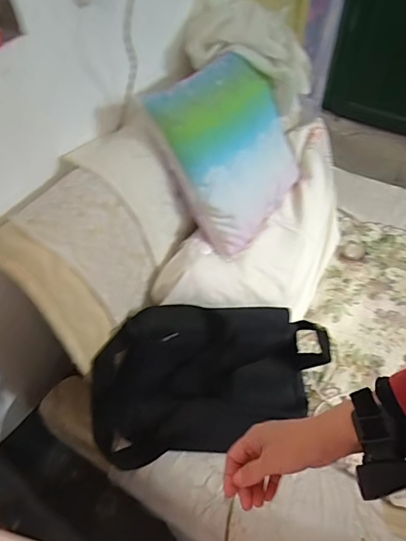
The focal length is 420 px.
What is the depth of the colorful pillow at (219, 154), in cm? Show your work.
Endpoints: (175, 83), (253, 240)
Physical size ~ 38.3 cm
Size in the image = sqrt((253 - 175)**2 + (240 - 83)**2) = 175 px
Depth = focal length * physical size / size in the image = 420 * 38.3 / 175 = 91.9 cm
